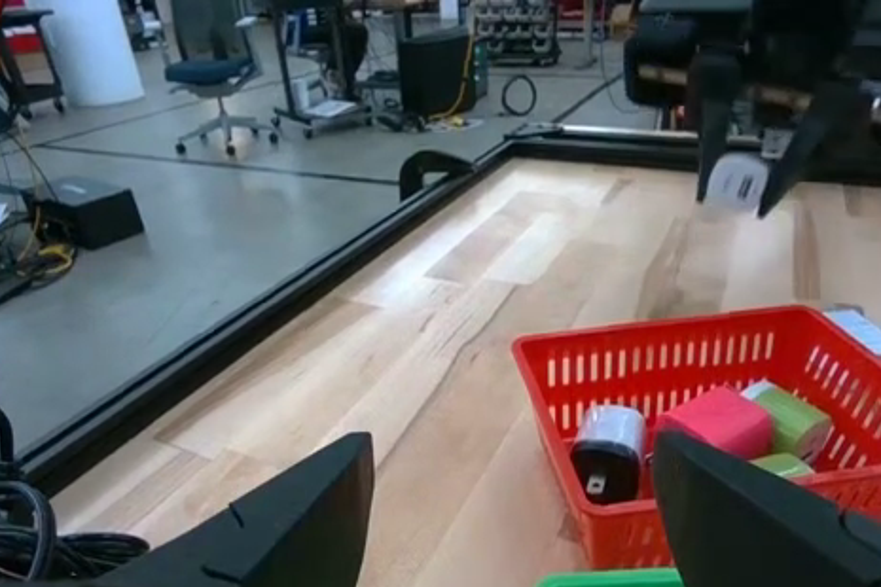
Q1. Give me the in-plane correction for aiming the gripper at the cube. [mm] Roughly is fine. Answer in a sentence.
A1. To point right at the cube, I need to shift 143 millimetres to the right and 24 millimetres up.

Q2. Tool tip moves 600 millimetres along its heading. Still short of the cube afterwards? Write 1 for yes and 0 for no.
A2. 0

